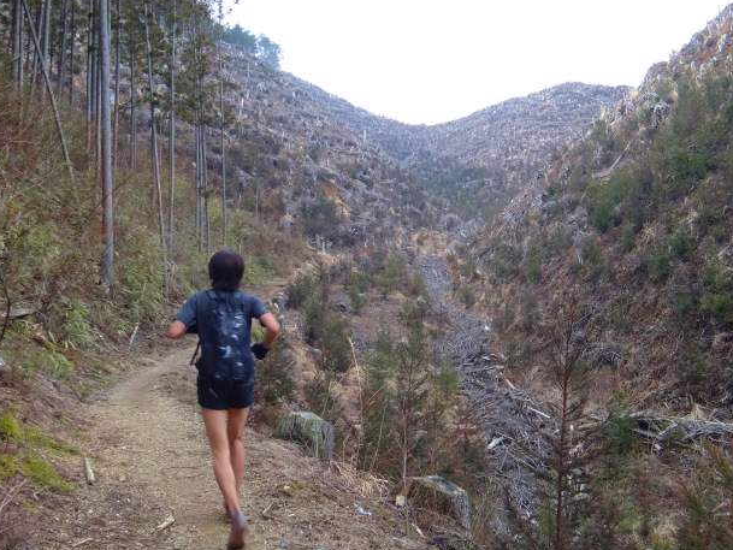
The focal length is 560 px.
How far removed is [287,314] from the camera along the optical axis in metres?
18.8

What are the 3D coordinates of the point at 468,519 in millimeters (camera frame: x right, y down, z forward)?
(1077, 2557, 5881)

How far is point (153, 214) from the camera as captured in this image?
728 inches

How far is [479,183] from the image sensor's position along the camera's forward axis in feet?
183

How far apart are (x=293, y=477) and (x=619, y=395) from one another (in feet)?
26.3

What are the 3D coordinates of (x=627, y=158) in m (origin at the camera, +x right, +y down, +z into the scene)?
(9.93, -4.44, 20.70)

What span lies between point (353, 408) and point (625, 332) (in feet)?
23.3

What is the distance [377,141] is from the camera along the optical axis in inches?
2846

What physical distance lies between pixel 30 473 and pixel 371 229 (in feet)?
126

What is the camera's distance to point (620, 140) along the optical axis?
22.5 m

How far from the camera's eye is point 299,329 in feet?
53.6

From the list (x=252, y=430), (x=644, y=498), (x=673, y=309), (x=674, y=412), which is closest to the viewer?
(x=252, y=430)

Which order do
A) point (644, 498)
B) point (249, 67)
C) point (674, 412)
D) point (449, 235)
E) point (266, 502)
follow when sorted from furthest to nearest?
point (249, 67)
point (449, 235)
point (674, 412)
point (644, 498)
point (266, 502)

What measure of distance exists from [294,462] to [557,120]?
6090 cm

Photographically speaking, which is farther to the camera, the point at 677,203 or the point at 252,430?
the point at 677,203

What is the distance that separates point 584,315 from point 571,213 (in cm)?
825

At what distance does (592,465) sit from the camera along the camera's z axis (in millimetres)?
6422

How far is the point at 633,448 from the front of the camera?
997 cm

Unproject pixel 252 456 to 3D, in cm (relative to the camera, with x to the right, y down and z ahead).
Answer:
(-106, 170, 532)

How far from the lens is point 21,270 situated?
766 centimetres

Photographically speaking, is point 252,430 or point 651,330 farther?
point 651,330

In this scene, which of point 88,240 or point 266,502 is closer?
point 266,502

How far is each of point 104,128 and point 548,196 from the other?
1900cm
